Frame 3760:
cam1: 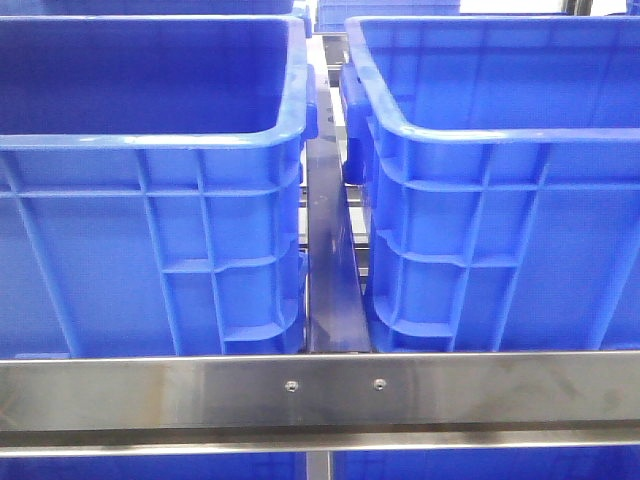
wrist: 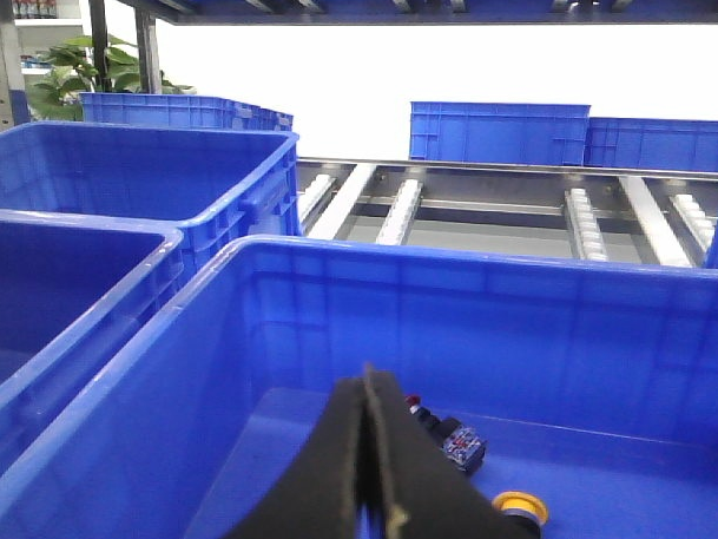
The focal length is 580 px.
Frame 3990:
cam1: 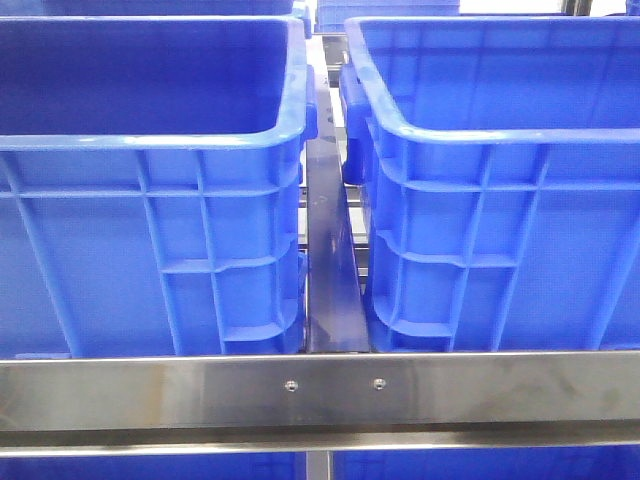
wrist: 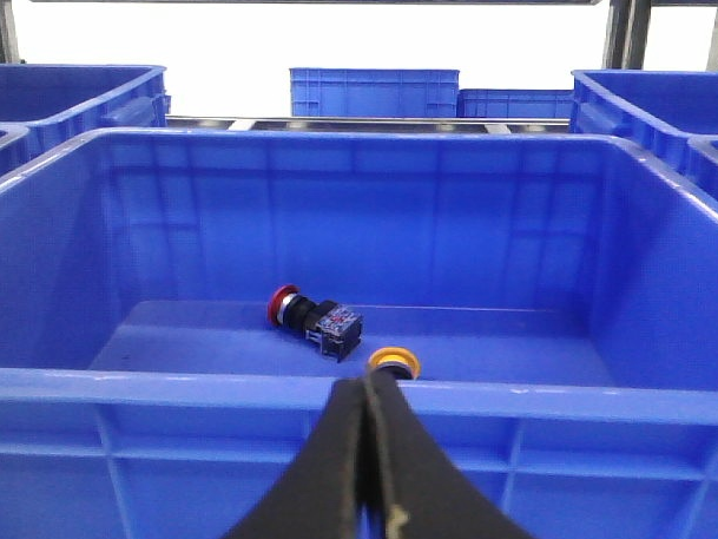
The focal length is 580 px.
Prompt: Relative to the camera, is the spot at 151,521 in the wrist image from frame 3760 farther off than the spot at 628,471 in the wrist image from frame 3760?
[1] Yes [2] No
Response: 2

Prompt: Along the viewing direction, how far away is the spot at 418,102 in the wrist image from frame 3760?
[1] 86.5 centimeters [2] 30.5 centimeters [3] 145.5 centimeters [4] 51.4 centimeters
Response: 3

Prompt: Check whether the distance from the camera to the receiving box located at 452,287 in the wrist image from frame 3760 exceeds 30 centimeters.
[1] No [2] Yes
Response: 2

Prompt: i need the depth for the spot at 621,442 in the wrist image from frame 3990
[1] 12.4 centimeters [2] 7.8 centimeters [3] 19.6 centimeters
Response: 3

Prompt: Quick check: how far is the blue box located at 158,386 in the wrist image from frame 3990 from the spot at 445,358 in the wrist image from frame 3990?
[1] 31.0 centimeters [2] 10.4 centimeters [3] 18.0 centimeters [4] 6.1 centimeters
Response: 1

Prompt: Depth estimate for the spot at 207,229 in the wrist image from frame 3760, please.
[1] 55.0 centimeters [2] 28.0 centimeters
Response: 1

